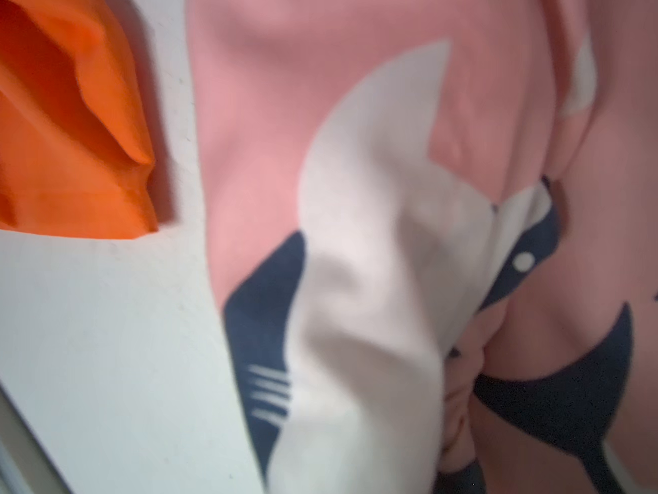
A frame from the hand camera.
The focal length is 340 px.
range to point (601, 201):
85 mm
camera distance difference point (1, 330) vs point (162, 165):
53 mm
farther from viewpoint point (137, 11) vs point (22, 347):
Point (22, 347)
straight-line distance point (152, 360) to point (122, 84):
104 mm
camera depth of point (122, 84):
136 mm
point (152, 360) distance from viewpoint:
152 mm
range point (22, 347) to point (1, 330):
20 mm
Euclidean point (137, 11)–point (601, 201):
186 mm
